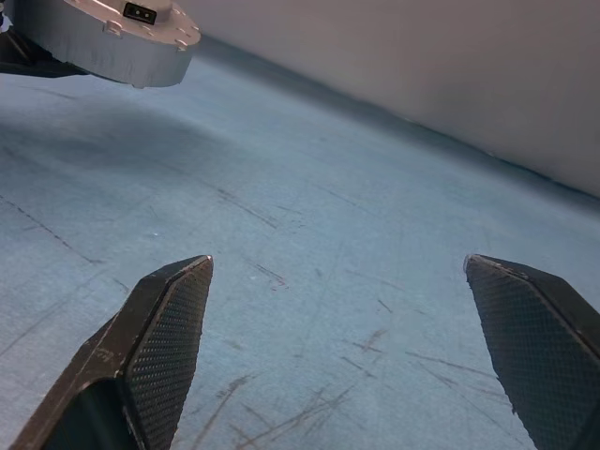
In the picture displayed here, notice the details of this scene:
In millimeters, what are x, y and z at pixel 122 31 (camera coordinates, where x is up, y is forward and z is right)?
(97, 182, -87)

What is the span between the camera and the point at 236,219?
0.22 meters

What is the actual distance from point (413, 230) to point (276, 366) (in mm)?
162

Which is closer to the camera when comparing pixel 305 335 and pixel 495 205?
pixel 305 335

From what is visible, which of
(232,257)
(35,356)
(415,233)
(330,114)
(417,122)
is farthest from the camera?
(417,122)

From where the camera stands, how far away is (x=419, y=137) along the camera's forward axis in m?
0.47

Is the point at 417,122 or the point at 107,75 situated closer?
the point at 107,75

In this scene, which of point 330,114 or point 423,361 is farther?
point 330,114

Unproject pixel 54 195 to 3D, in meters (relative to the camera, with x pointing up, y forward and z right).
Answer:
(0.015, 0.188, -0.124)

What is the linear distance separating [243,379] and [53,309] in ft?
0.25

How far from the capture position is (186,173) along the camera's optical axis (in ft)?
0.80

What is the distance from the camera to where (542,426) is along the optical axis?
2.87 inches

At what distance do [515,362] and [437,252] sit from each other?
0.586 feet

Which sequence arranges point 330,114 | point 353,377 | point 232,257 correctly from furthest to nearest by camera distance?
point 330,114 > point 232,257 > point 353,377

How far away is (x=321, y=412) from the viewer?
5.43 inches

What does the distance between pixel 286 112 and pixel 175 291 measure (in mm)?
357

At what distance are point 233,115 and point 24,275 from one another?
244 mm

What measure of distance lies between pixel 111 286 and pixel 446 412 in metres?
0.15

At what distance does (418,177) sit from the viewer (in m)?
0.36

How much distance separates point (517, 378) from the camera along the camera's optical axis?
8.2 centimetres

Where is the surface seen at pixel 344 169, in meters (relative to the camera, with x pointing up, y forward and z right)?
(0.049, 0.323, 0.043)

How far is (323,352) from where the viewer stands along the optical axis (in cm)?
16.0

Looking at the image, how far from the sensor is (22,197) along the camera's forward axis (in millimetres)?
180
